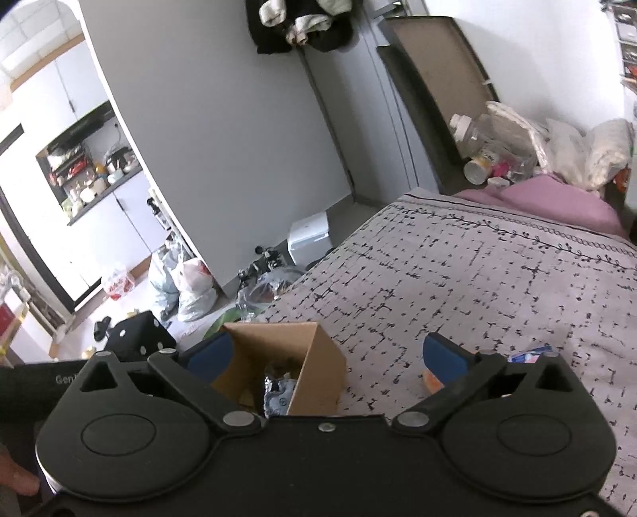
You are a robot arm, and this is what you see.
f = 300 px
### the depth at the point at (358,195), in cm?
I'd say 171.7 centimeters.

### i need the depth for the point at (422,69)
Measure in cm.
Close to 58.1 centimeters.

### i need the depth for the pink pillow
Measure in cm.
It's roughly 42.8 centimeters from the lens.

